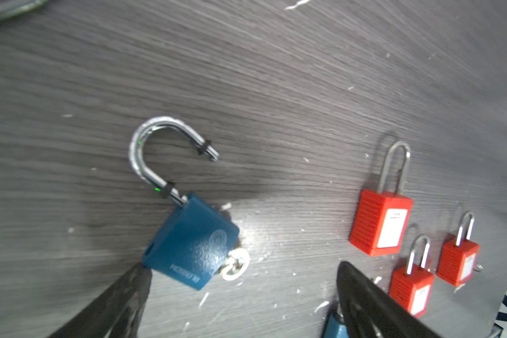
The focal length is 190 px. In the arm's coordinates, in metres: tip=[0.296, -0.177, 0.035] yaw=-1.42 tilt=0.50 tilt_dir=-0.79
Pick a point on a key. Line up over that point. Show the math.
Key: at (235, 264)
Spot straight below the gripper: (221, 245)
Error right in the picture ≈ 0.008 m
Error up in the picture ≈ -0.013 m
Picture right, in the arm's axes = (cos(yaw), sin(yaw)) = (cos(-1.42), sin(-1.42)) = (0.150, -0.989)
Picture up, in the arm's axes = (-sin(yaw), cos(yaw)) = (0.989, 0.150)
Move = error right × picture right + error up × picture up = 0.008 × (0.150, -0.989) + (-0.013) × (0.989, 0.150) = (-0.012, -0.010) m
Goal = tip + move = (0.296, -0.177) + (-0.012, -0.010) = (0.284, -0.187) m
Length of the move = √((-0.012)² + (-0.010)²) = 0.016 m
Lined up already (within 0.02 m)? 0.016 < 0.02, so yes
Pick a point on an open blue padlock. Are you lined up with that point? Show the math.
Open blue padlock: at (193, 241)
Spot straight below the gripper: (221, 245)
Error right in the picture ≈ -0.019 m
Error up in the picture ≈ 0.016 m
Picture right, in the arm's axes = (cos(yaw), sin(yaw)) = (cos(-1.42), sin(-1.42)) = (0.150, -0.989)
Picture up, in the arm's axes = (-sin(yaw), cos(yaw)) = (0.989, 0.150)
Move = error right × picture right + error up × picture up = -0.019 × (0.150, -0.989) + 0.016 × (0.989, 0.150) = (0.013, 0.021) m
Goal = tip + move = (0.296, -0.177) + (0.013, 0.021) = (0.309, -0.156) m
Length of the move = √(0.013² + 0.021²) = 0.025 m
Lined up (within 0.02 m)? 0.025 ≥ 0.02, so no
